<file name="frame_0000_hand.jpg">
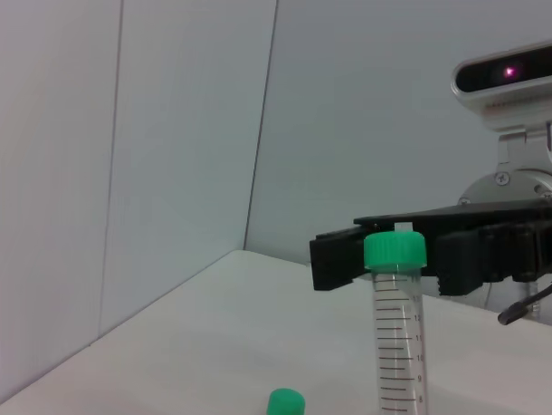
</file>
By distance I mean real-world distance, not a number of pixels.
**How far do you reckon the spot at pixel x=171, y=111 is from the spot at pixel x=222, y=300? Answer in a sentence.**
In the real scene, the spot at pixel x=171, y=111 and the spot at pixel x=222, y=300 are separated by 243 millimeters, point to point.

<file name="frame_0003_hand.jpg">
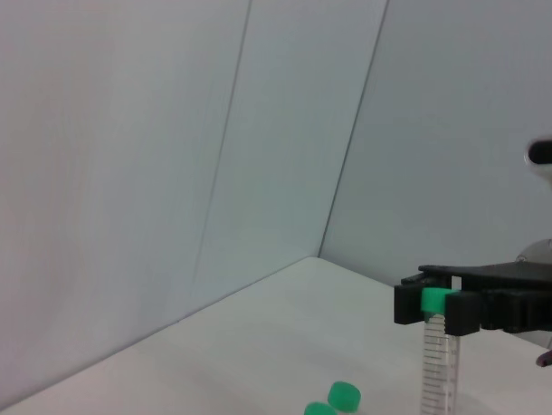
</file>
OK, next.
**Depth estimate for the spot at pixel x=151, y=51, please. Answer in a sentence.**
The depth at the spot at pixel x=151, y=51 is 430 millimeters.

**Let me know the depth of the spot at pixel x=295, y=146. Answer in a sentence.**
In this image, the depth of the spot at pixel x=295, y=146 is roughly 718 millimeters.

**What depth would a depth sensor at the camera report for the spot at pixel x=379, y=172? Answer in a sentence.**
The depth at the spot at pixel x=379, y=172 is 881 millimeters.

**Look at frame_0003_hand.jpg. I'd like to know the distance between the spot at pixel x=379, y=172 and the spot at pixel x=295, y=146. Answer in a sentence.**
The spot at pixel x=295, y=146 lies at a distance from the spot at pixel x=379, y=172 of about 215 millimeters.

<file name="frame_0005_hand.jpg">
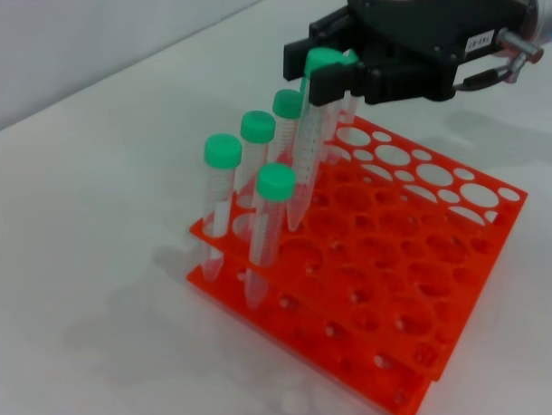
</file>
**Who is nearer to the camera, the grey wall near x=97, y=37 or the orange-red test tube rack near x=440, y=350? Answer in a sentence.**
Of the grey wall near x=97, y=37 and the orange-red test tube rack near x=440, y=350, nearest the camera position is the orange-red test tube rack.

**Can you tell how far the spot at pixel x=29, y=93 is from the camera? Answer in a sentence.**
The spot at pixel x=29, y=93 appears at a camera distance of 467 millimeters.

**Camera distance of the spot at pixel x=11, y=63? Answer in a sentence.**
The range from the camera to the spot at pixel x=11, y=63 is 438 millimeters.

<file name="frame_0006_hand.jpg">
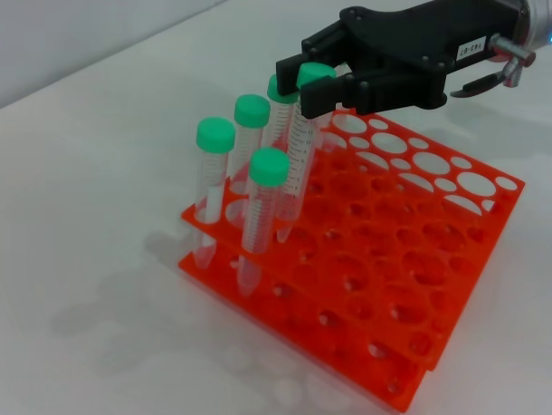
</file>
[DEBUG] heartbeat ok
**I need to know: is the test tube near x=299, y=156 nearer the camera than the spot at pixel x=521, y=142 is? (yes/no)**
Yes

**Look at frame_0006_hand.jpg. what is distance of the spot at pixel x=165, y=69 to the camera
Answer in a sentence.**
The spot at pixel x=165, y=69 lies at roughly 542 millimeters from the camera.

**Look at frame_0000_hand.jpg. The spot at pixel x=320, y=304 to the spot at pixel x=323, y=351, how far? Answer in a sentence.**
The distance of the spot at pixel x=320, y=304 from the spot at pixel x=323, y=351 is about 122 millimeters.

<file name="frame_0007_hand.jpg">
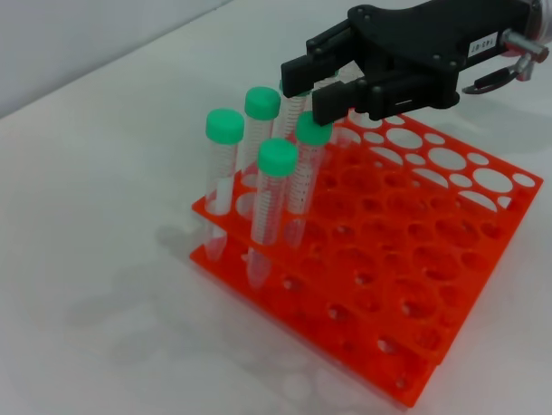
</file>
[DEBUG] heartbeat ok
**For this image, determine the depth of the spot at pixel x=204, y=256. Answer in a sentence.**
In this image, the depth of the spot at pixel x=204, y=256 is roughly 358 millimeters.

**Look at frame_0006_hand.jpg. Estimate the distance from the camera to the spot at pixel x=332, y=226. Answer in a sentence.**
From the lens, the spot at pixel x=332, y=226 is about 359 millimeters away.

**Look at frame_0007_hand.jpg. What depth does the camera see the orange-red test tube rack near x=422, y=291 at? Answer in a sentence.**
The camera sees the orange-red test tube rack near x=422, y=291 at a depth of 321 millimeters.

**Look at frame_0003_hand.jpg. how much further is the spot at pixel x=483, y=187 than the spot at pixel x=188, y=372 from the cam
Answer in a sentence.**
The spot at pixel x=483, y=187 is farther from the camera than the spot at pixel x=188, y=372 by 280 millimeters.

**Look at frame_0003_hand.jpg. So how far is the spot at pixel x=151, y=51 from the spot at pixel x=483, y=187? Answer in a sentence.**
The distance from the spot at pixel x=151, y=51 to the spot at pixel x=483, y=187 is 558 millimeters.

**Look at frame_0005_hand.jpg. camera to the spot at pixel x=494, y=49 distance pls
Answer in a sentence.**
Relative to the camera, the spot at pixel x=494, y=49 sits at a depth of 346 millimeters.

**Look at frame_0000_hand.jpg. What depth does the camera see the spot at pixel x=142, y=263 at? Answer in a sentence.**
The spot at pixel x=142, y=263 is at a depth of 591 millimeters.

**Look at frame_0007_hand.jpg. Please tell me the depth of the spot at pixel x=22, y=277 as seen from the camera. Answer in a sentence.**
The spot at pixel x=22, y=277 is at a depth of 335 millimeters.

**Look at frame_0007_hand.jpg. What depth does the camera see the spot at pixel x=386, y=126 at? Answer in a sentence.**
The spot at pixel x=386, y=126 has a depth from the camera of 450 millimeters.

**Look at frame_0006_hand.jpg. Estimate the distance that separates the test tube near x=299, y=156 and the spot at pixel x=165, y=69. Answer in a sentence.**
The actual distance between the test tube near x=299, y=156 and the spot at pixel x=165, y=69 is close to 261 millimeters.

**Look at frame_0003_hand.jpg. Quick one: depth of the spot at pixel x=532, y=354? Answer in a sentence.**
The depth of the spot at pixel x=532, y=354 is 783 millimeters.

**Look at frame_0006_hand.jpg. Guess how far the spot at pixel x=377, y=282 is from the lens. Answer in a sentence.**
The spot at pixel x=377, y=282 appears at a camera distance of 327 millimeters.

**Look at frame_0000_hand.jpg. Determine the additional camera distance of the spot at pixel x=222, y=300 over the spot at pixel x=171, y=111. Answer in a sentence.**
The range offset of the spot at pixel x=222, y=300 beyond the spot at pixel x=171, y=111 is 103 millimeters.

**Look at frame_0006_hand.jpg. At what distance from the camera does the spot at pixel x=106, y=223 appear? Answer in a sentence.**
The photo places the spot at pixel x=106, y=223 at a depth of 383 millimeters.

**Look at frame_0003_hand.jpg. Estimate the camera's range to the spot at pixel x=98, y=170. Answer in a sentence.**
In camera coordinates, the spot at pixel x=98, y=170 has a depth of 425 millimeters.

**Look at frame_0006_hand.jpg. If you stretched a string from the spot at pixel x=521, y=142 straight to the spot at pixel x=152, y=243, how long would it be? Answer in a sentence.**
The spot at pixel x=152, y=243 lies at a distance from the spot at pixel x=521, y=142 of about 385 millimeters.

